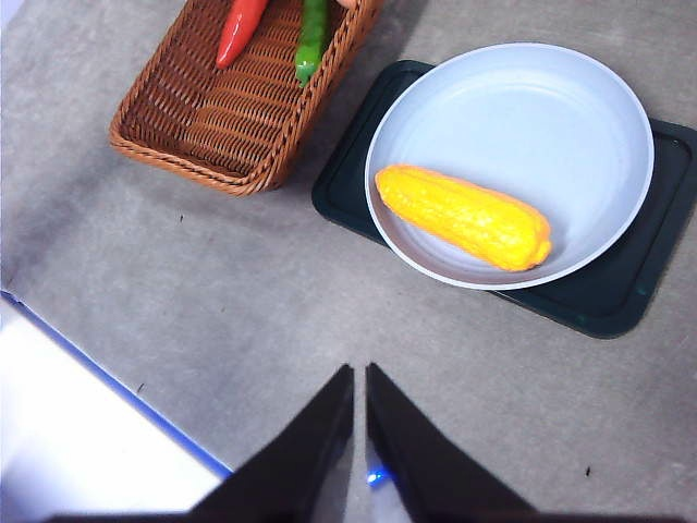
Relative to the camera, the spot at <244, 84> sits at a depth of 489 millimetres.
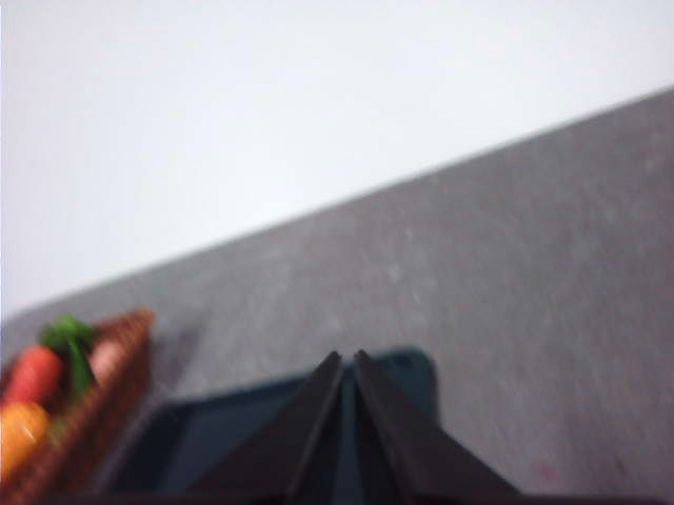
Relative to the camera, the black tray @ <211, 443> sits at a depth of 376 millimetres.
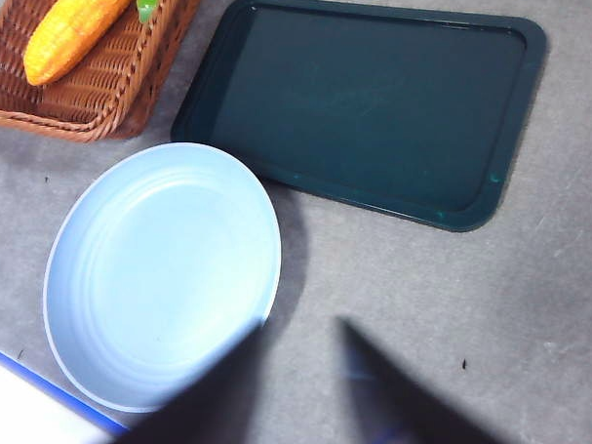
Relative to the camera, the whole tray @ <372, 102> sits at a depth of 328 millimetres.
